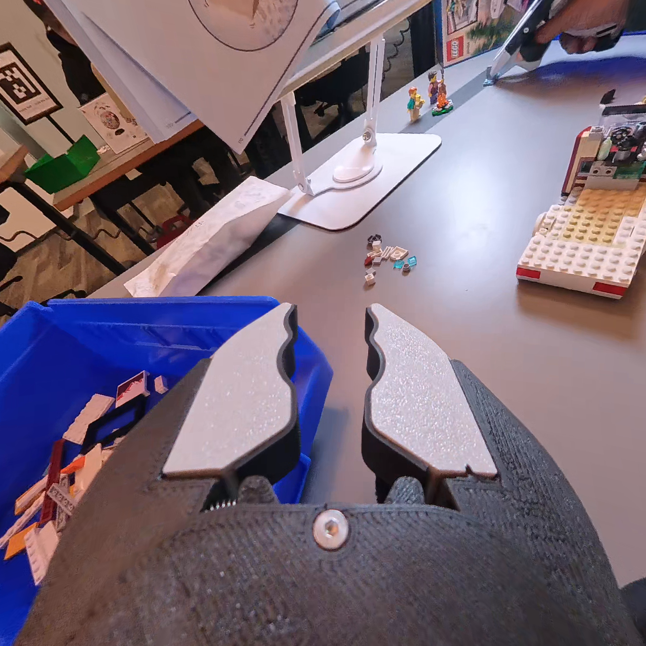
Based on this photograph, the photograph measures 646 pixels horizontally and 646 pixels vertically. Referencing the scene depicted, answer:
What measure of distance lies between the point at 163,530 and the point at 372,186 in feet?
1.384

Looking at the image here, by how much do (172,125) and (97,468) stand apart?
300mm

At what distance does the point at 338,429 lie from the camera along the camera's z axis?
0.707ft

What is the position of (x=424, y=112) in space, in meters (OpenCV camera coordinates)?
(0.171, -0.355, 0.495)

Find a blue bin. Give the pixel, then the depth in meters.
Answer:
(141, 318), 0.235 meters

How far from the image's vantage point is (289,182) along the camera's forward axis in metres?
0.507

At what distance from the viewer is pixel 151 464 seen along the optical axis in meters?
0.064

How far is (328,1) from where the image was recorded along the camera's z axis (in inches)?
9.07

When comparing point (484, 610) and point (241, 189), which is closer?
point (484, 610)

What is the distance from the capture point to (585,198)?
0.784 feet

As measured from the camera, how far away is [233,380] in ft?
0.280

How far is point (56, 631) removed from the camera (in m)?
0.042

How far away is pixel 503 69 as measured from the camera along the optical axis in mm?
469

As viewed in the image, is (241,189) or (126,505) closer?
(126,505)

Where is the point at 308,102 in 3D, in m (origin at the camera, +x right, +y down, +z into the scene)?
(-0.094, -1.489, 2.019)

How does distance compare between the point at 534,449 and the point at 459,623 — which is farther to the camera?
the point at 534,449

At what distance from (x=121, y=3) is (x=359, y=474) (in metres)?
0.364

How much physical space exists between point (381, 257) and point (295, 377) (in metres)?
0.173

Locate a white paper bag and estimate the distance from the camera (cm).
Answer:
(209, 246), 36.4 cm
